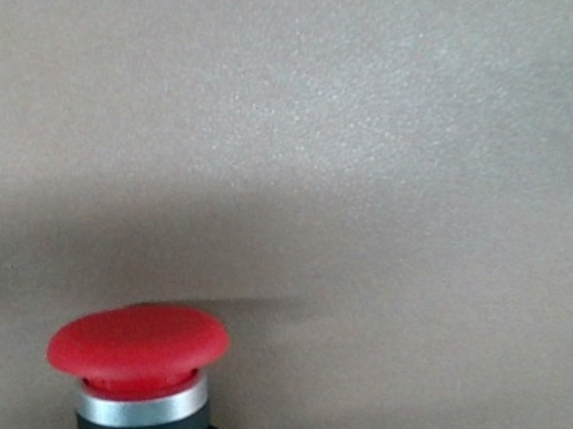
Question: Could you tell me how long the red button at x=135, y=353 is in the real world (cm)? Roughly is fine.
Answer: Around 4 cm

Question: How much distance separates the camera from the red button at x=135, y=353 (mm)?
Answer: Around 130 mm

